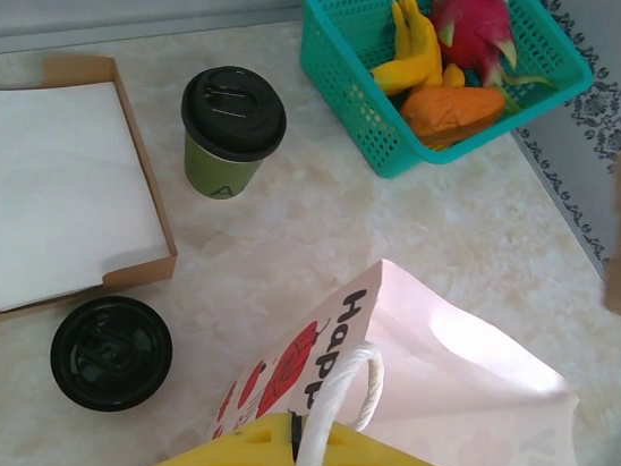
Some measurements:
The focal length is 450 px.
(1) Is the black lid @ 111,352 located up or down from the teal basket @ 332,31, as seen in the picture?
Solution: down
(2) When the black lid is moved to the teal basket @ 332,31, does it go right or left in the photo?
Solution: right
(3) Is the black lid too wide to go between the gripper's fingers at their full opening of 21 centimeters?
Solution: no
